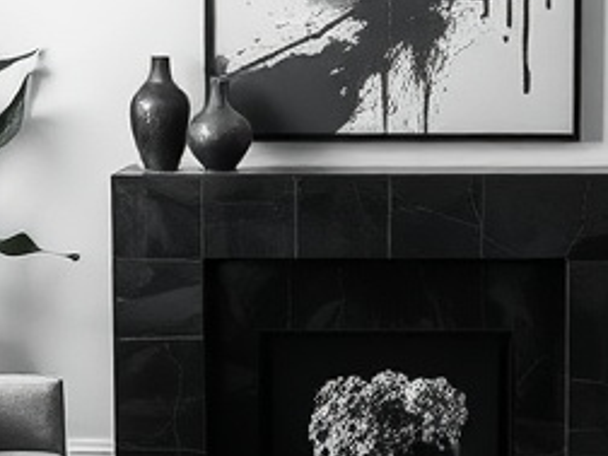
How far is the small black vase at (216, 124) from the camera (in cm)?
571.5
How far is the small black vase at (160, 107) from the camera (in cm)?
570.3
